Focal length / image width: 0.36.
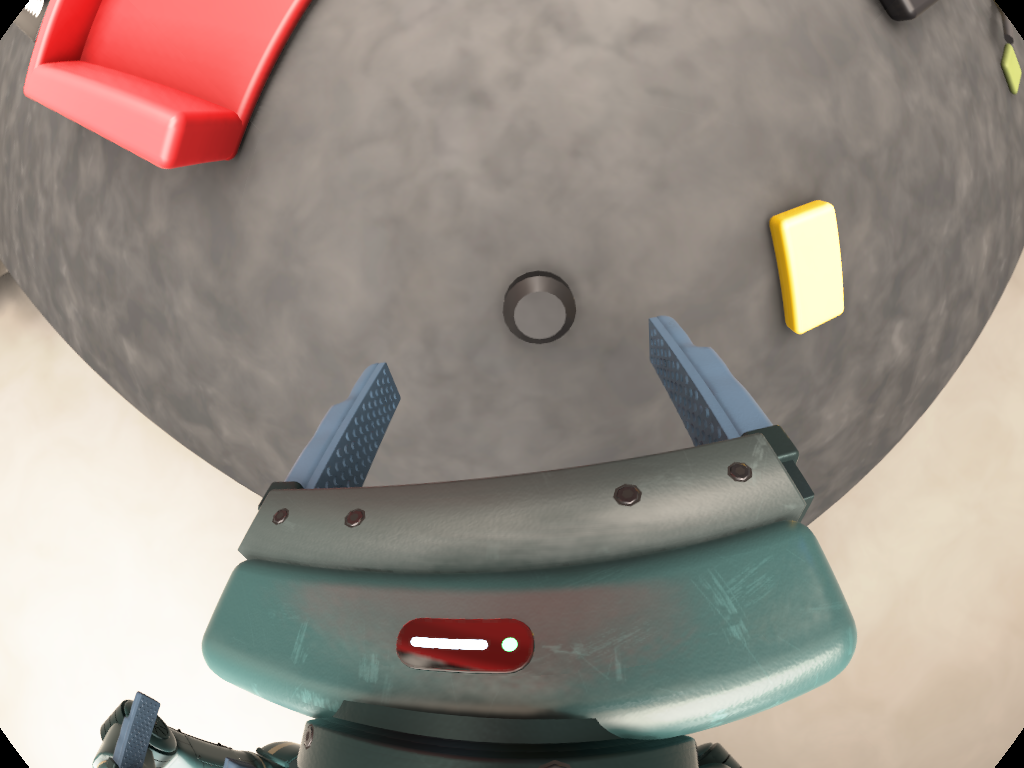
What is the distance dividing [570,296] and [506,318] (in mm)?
35

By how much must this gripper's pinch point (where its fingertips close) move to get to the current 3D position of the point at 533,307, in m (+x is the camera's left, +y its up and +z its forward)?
(-0.009, 0.028, 0.028)

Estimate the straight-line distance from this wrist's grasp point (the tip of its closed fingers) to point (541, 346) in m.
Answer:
0.061

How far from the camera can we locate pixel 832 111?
115 mm

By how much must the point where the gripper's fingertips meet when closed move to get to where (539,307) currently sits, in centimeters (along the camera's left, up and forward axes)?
(-1.2, 2.8, 2.8)

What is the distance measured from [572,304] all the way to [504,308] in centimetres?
3.5

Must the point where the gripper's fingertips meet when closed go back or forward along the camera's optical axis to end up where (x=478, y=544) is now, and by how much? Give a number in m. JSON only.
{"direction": "back", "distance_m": 0.097}

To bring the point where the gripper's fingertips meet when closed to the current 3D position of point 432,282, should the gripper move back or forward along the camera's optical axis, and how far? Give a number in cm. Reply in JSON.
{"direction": "forward", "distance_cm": 3.9}

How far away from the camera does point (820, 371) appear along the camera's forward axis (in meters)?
0.211

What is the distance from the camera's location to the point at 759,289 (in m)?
0.183

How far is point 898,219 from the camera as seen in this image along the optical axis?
0.459 feet

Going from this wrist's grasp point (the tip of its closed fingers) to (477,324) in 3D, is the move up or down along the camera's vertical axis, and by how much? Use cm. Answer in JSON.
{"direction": "up", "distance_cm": 2.3}

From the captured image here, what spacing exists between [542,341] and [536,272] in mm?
36

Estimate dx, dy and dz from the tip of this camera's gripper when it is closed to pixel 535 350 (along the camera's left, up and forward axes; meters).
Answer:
(-0.012, 0.009, 0.060)

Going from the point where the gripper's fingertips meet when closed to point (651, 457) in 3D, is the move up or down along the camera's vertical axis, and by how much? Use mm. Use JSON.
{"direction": "down", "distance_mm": 23}

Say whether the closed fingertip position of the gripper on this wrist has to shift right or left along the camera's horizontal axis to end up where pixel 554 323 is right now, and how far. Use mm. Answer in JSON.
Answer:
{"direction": "right", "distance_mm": 20}

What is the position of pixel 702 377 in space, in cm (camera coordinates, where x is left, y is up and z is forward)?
(-5.6, 0.2, 10.0)

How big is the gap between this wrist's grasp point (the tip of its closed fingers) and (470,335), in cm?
6.3

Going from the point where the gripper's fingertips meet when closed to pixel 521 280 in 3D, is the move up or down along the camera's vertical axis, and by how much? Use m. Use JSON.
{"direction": "up", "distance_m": 0.041}

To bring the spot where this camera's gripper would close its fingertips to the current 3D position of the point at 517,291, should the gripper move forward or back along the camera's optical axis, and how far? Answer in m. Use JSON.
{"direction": "forward", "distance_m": 0.028}
